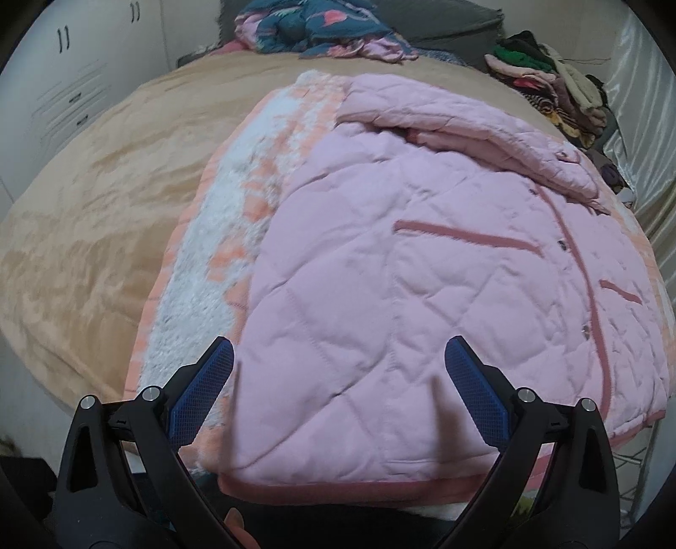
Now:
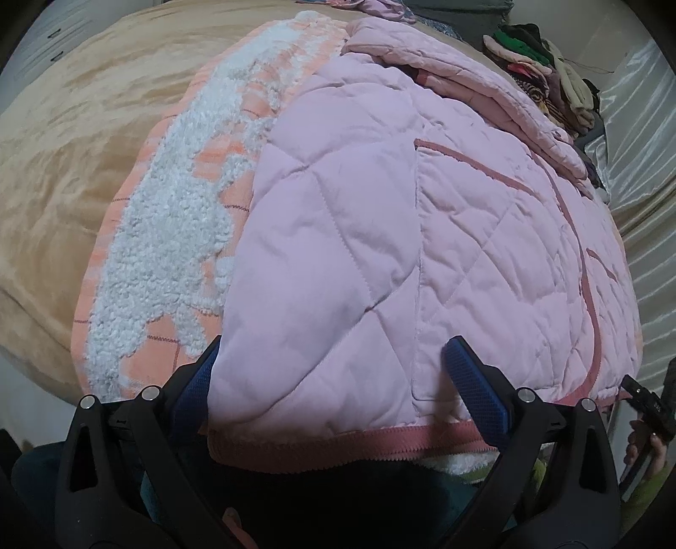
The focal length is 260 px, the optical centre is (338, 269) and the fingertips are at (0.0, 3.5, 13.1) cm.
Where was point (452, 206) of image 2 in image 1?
[426, 289]
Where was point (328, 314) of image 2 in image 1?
[294, 403]
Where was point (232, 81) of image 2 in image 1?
[236, 174]
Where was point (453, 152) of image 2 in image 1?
[434, 227]
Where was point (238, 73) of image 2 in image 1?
[241, 166]
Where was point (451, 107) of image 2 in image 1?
[442, 164]
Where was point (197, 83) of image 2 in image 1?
[206, 179]
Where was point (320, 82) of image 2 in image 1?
[306, 176]
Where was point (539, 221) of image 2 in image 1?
[528, 278]
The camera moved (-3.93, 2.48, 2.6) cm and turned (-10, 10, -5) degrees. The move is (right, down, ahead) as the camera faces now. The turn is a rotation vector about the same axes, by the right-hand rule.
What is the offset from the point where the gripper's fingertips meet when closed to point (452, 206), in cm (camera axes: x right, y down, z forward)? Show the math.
Same point in image 1: (426, 289)
Lens distortion: too large to triangulate
Depth ~ 13.6 cm
Right of the camera ~ 6.6 cm
Down from the camera ~ -3.6 cm
From the fingertips = (right, down, depth) - fingertips = (6.6, -3.6, 13.6) - (0.0, 3.5, 13.1) = (6.6, -7.1, 0.5) cm
Between the fingers? no
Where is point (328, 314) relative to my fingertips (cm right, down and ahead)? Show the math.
Same point in image 1: (294, 403)
Lens distortion: large, but it has little effect on this depth
With the camera's turn undone = (294, 403) rotated by (10, -10, 5) degrees = (241, 349)
Parallax in x = 241 - 328 = -87 px
Pixels from centre = 241 - 338 = -97 px
Depth = (focal length * move right - pixels from centre * move ahead) / parallax = (260 * (-3.93) - (-97) * 2.6) / (-87) = (-1021.8 - (-252.2)) / (-87) = -769.6 / (-87) = 8.8 cm
Right of the camera = (x - centre x) * depth / focal length = (328 - 338) * 8.8 / 260 = -0.3 cm
Down from the camera = (y - centre y) * depth / focal length = (314 - 269) * 8.8 / 260 = 1.5 cm
From the fingertips = (right, down, depth) - fingertips = (-0.3, 1.5, 8.8) - (0.0, 3.5, 13.1) = (-0.3, -2.0, -4.3) cm
Between the fingers? no
